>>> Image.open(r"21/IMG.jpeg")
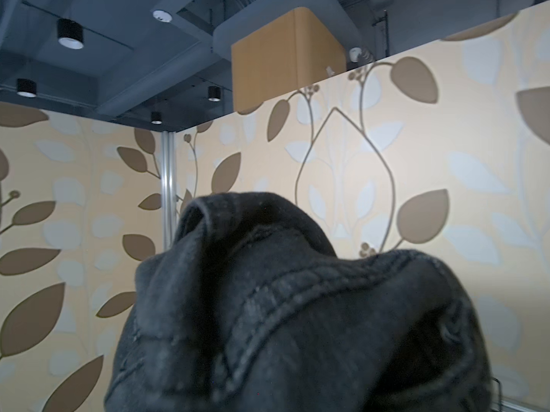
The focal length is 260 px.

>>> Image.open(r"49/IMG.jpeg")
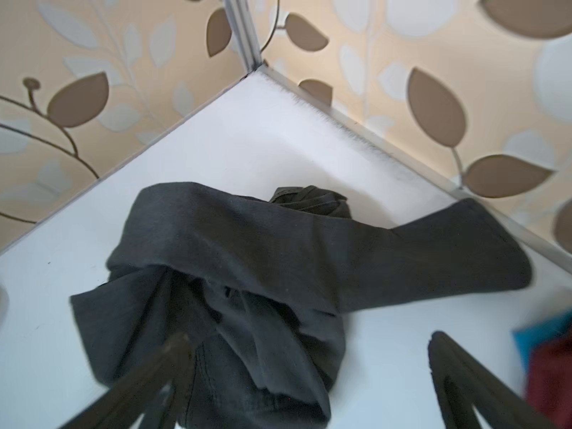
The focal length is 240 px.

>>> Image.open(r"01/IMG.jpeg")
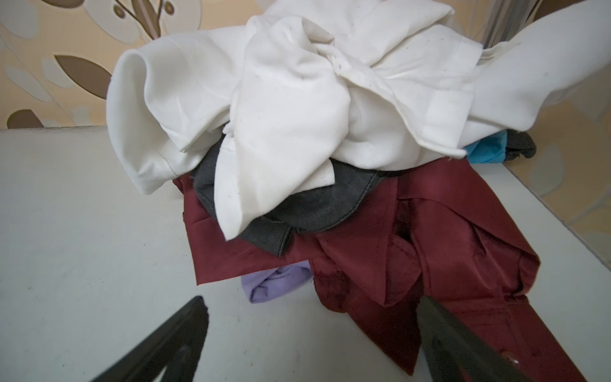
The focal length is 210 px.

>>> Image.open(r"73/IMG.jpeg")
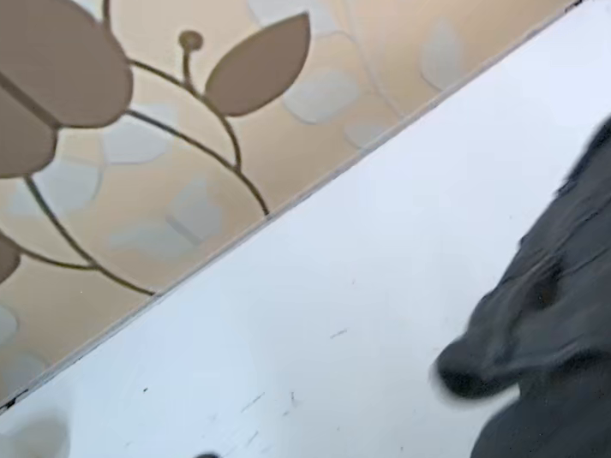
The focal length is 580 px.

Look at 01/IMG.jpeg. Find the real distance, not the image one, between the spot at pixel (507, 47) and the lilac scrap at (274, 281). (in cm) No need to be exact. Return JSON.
{"estimate_cm": 23}
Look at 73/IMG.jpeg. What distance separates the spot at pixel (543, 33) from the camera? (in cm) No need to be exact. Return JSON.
{"estimate_cm": 46}
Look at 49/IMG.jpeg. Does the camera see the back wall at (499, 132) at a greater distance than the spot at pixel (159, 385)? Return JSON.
{"estimate": true}
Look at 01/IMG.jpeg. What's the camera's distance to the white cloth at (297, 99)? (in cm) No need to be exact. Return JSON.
{"estimate_cm": 12}
